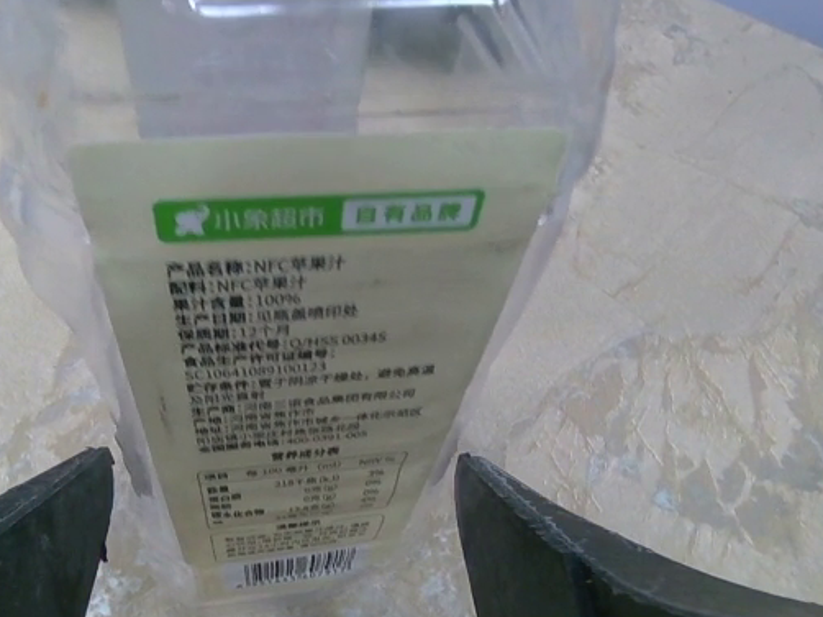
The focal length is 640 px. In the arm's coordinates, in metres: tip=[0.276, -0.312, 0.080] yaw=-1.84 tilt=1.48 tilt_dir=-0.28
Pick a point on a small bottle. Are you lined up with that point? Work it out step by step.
Small bottle: at (286, 186)
Spot straight below the gripper: (281, 476)
Error right in the image: about -0.004 m
Error up in the image: about -0.001 m
Image right, in the arm's axes = (cos(yaw), sin(yaw)) = (cos(-1.84), sin(-1.84)) = (-0.266, -0.964)
Image up, in the arm's axes = (-sin(yaw), cos(yaw)) = (0.964, -0.266)
Move = error right * image right + error up * image up = -0.004 * (-0.266, -0.964) + (-0.001) * (0.964, -0.266) = (0.000, 0.004) m
Goal = tip + move = (0.276, -0.312) + (0.000, 0.004) = (0.276, -0.308) m
Length of the move = sqrt(0.000^2 + 0.004^2) = 0.004 m
Lined up (within 0.02 m)? 0.004 < 0.02, so yes
